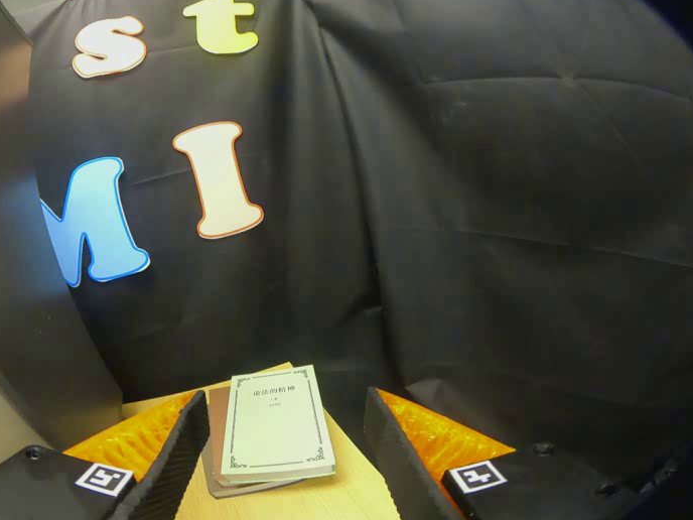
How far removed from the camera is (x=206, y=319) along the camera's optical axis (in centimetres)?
71.1

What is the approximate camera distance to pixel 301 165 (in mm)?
769

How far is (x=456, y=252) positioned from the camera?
673 millimetres

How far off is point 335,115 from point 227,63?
1.103ft

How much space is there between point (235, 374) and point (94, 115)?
0.83 meters

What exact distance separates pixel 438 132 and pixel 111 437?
2.376 ft

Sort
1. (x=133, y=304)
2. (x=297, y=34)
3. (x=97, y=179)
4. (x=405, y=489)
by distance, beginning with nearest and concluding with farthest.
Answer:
1. (x=405, y=489)
2. (x=97, y=179)
3. (x=133, y=304)
4. (x=297, y=34)

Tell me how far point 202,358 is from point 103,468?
2.469 feet

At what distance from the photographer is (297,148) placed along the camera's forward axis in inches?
29.94

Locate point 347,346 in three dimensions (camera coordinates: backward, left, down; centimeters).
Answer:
(-88.2, -0.8, 27.6)

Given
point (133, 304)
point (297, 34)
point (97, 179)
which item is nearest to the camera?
point (97, 179)

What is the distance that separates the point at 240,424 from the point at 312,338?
1.447ft

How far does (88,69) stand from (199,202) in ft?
1.67

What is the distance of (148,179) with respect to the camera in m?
0.60

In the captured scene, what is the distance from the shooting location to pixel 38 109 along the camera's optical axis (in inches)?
15.21

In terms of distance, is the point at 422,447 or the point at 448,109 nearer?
the point at 422,447

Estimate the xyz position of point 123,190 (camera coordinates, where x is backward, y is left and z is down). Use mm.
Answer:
(-572, 487, -180)

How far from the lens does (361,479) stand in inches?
17.17

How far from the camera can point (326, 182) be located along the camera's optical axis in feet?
2.57

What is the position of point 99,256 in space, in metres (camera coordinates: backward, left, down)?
(-0.550, 0.535, -0.010)

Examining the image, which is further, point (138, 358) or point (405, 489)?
point (138, 358)

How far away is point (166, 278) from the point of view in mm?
650

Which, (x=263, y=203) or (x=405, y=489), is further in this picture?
(x=263, y=203)
